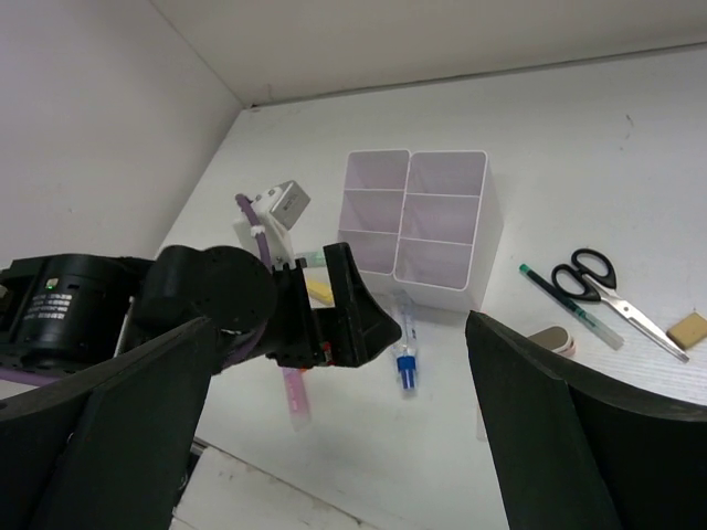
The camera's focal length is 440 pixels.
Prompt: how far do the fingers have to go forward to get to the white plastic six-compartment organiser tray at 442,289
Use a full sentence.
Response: Along where the gripper points, the separation between its tips and the white plastic six-compartment organiser tray at 442,289 is 223 millimetres.

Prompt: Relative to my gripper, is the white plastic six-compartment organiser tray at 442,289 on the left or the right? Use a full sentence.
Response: Relative to the end effector, the white plastic six-compartment organiser tray at 442,289 falls on the right.

